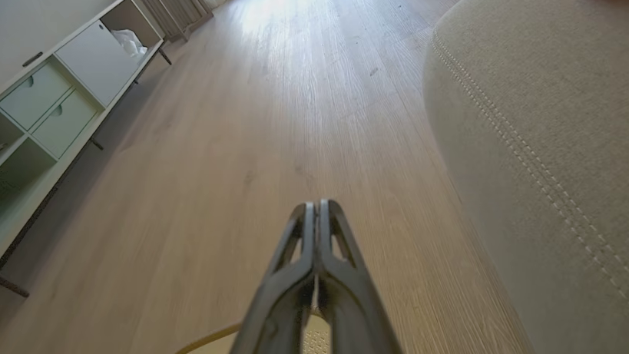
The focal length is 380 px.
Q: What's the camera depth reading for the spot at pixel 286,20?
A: 197 cm.
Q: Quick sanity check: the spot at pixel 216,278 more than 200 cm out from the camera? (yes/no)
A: No.
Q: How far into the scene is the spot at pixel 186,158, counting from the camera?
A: 136 cm.
